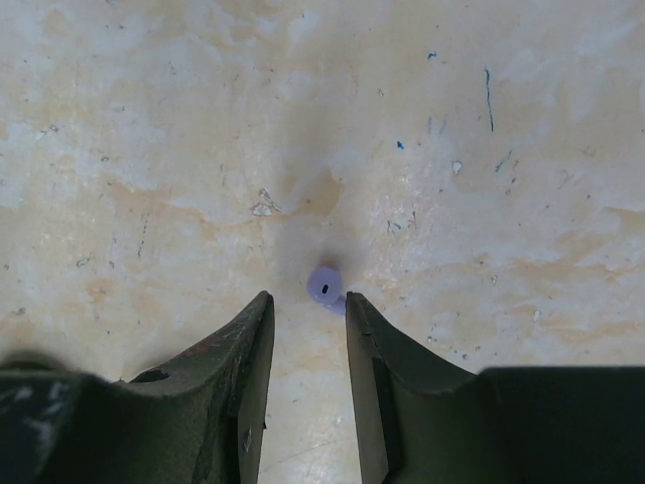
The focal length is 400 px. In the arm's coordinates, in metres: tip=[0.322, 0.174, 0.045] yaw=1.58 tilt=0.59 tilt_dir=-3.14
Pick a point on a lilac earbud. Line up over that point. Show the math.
Lilac earbud: pixel (326, 281)
Spot straight below the gripper: (313, 272)
Error right in the picture ~ 0.006 m
Error up in the picture ~ -0.003 m
Picture right, in the arm's axes = (cos(yaw), sin(yaw)) = (cos(1.58), sin(1.58)) = (-0.009, 1.000)
Picture up, in the arm's axes = (-sin(yaw), cos(yaw)) = (-1.000, -0.009)
Move = error right * picture right + error up * picture up = 0.006 * (-0.009, 1.000) + (-0.003) * (-1.000, -0.009) = (0.003, 0.006) m
New position = tip + move = (0.322, 0.174) + (0.003, 0.006) = (0.325, 0.180) m
Distance to move = sqrt(0.003**2 + 0.006**2) = 0.007 m
Lined up already (within 0.02 m)? 0.007 < 0.02, so yes
